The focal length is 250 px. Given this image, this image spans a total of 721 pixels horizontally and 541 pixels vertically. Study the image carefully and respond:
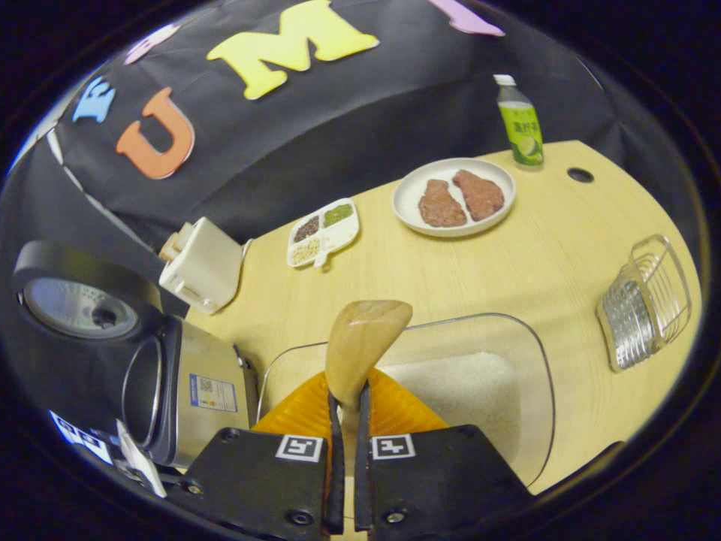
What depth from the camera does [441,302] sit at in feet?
0.897

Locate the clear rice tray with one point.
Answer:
(522,361)

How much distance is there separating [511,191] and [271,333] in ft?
1.521

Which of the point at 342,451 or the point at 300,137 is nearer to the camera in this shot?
the point at 342,451

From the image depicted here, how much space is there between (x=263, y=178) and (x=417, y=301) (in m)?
0.534

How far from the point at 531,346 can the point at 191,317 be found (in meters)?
0.769

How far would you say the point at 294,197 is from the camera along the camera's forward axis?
2.031 ft

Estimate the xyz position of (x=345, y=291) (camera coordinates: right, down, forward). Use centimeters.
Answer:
(-2.2, 3.5, 35.8)

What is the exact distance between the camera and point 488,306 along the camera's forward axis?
0.790ft

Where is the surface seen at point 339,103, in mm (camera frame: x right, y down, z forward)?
(-39, -429, 418)

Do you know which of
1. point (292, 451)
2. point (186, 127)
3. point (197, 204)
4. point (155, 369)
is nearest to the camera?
point (292, 451)

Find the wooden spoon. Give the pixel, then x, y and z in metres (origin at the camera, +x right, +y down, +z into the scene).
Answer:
(359, 352), at (0.000, 0.040, 0.099)

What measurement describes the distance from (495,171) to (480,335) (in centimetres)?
30.0

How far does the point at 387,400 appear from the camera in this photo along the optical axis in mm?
102

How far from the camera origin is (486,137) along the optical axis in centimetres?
45.8

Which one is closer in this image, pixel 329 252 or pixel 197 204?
pixel 329 252

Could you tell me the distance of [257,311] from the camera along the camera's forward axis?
427 mm

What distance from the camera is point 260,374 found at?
0.323 metres

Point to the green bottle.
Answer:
(520, 124)

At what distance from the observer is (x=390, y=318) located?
9.5cm
